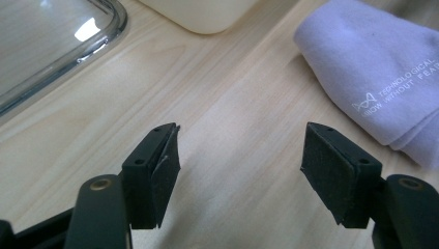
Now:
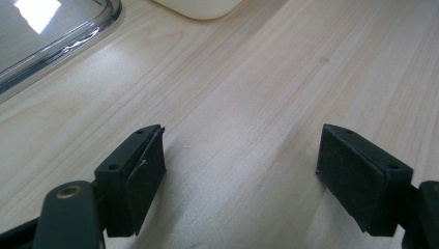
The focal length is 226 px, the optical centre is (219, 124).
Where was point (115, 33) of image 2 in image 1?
[122, 45]
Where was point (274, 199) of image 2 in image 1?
[260, 207]
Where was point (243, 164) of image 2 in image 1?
[235, 175]
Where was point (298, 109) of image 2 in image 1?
[286, 126]
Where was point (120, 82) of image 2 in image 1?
[128, 95]
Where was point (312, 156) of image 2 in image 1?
[294, 170]
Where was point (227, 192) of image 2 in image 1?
[220, 200]
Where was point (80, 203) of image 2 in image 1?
on the gripper
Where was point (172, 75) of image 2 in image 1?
[175, 89]
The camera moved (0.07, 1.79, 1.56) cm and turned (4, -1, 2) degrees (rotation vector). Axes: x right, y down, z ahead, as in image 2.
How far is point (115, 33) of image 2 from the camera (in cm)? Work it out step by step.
In image 1: (122, 45)
Lens distortion: small
Corrected for the turn = (122, 45) rotated by (-4, 1, -2) degrees = (126, 66)
Disparity in y = 66 - 33 = 33 px
Pixels from centre = 66 - 124 = -58 px
Depth = (focal length * move down - pixels from centre * move ahead) / disparity = (226 * 1.79 - (-58) * 1.56) / 33 = (404.54 - (-90.48)) / 33 = 495.02 / 33 = 15.0 cm
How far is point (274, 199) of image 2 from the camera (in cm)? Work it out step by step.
In image 1: (260, 207)
Lens distortion: small
Corrected for the turn = (260, 207) rotated by (-4, 1, -2) degrees = (269, 224)
Disparity in y = 224 - 199 = 25 px
Pixels from centre = 224 - 124 = 100 px
Depth = (focal length * move down - pixels from centre * move ahead) / disparity = (226 * 1.79 - 100 * 1.56) / 25 = (404.54 - 156) / 25 = 248.54 / 25 = 9.9 cm
